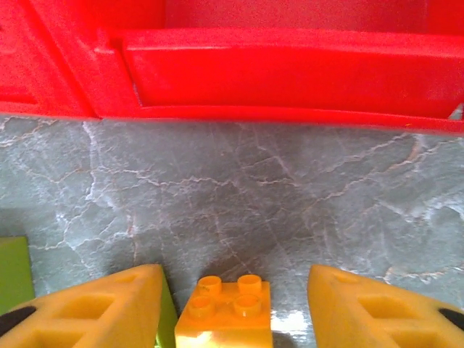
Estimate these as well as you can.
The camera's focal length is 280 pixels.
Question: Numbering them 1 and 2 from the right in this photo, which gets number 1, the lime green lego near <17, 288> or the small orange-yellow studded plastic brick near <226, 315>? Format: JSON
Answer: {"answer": "the small orange-yellow studded plastic brick"}

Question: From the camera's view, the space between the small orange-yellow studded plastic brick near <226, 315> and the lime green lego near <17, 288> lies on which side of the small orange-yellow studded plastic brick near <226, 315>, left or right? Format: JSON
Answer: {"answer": "left"}

